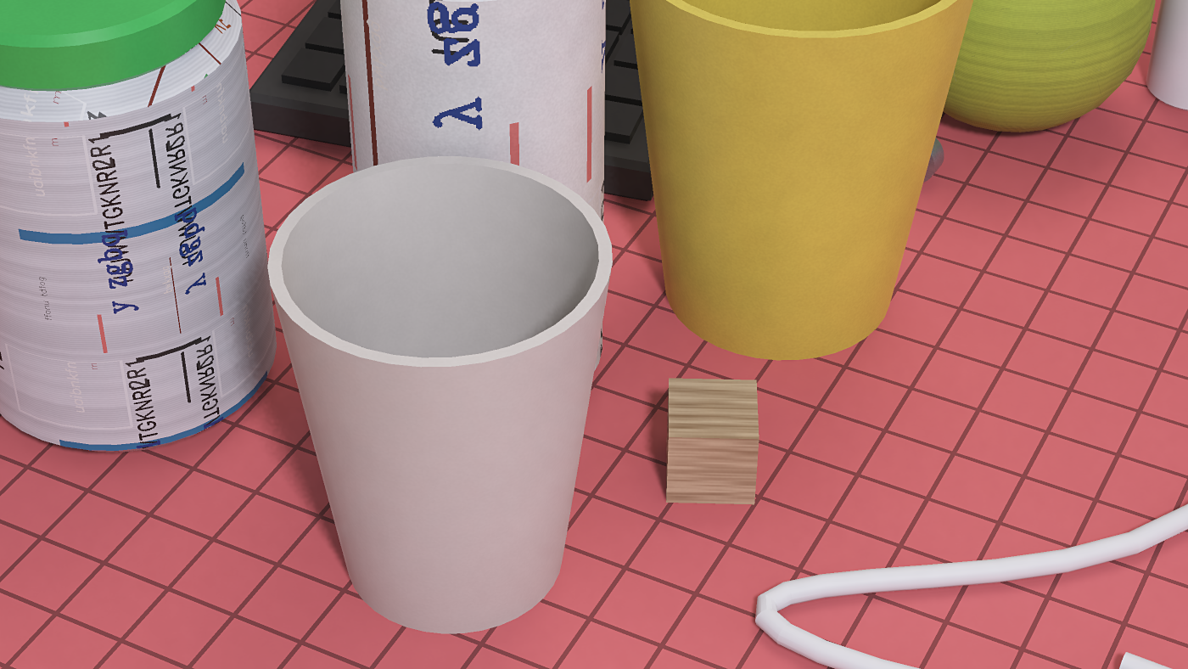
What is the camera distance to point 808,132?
0.56 metres

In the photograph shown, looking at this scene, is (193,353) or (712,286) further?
(712,286)

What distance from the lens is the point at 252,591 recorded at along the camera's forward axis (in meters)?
0.56

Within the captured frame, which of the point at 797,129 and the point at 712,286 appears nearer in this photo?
the point at 797,129

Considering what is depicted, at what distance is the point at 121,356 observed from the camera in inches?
22.31

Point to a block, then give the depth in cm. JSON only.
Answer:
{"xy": [712, 441], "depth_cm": 56.7}

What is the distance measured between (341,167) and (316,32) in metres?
0.05

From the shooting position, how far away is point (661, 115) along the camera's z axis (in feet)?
1.92

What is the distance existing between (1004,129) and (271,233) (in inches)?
8.75

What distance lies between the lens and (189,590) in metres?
0.56

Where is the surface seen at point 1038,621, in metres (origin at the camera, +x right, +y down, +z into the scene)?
(0.107, 0.069, 0.550)

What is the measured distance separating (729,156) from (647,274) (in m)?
0.08

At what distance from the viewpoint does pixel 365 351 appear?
481 mm

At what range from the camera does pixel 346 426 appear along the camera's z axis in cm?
50.1

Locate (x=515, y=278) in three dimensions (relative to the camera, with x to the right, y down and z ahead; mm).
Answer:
(-19, -13, 546)

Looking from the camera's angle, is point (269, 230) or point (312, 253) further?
point (269, 230)

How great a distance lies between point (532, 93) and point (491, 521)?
0.10m

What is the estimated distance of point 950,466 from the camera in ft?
1.94
